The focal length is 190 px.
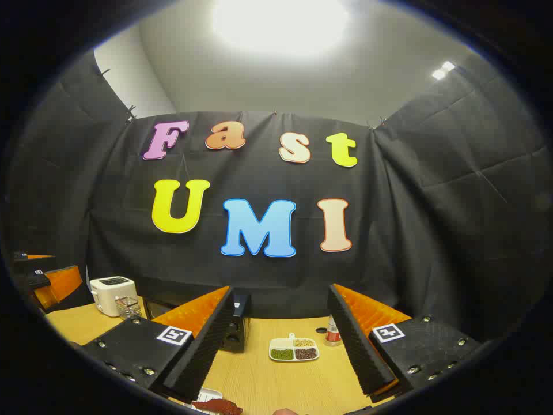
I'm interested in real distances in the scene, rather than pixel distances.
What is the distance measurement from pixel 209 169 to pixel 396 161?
3.438ft

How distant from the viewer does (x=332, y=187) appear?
938 mm

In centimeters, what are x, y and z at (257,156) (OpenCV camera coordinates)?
(-10.3, -30.9, 95.4)

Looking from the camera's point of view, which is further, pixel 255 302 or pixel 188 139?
pixel 188 139

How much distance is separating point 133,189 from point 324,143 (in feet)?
3.801

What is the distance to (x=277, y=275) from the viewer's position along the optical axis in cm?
77.2

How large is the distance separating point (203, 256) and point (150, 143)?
2.777 ft

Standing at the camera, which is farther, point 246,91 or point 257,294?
point 246,91

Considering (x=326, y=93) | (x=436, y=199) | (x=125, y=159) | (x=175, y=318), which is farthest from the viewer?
(x=326, y=93)

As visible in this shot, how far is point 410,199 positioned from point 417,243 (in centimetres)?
26.2

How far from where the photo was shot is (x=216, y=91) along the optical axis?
1.816m

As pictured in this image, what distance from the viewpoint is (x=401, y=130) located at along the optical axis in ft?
2.812

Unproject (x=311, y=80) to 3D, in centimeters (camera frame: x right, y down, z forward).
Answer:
(39.6, -165.0, 161.9)

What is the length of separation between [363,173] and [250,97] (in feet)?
6.048

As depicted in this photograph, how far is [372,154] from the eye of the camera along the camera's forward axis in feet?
3.408

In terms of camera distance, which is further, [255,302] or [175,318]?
[255,302]

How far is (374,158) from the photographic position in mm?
1014

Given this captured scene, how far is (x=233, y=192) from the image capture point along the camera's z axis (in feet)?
2.879

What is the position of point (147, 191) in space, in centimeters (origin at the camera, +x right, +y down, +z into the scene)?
(-69.8, -10.5, 82.2)

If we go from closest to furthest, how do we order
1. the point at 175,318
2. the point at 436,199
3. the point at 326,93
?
the point at 175,318 → the point at 436,199 → the point at 326,93

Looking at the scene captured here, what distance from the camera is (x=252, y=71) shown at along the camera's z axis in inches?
60.99

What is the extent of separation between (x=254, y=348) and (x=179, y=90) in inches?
112.05

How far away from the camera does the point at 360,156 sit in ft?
3.384
